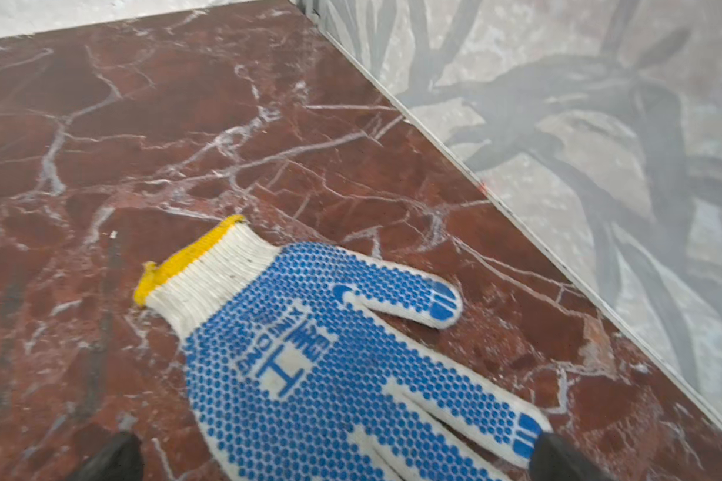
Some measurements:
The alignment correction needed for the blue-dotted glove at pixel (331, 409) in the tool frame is 0.1in to the left and 2.8in down.
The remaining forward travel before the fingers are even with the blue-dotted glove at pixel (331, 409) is 2.8in.
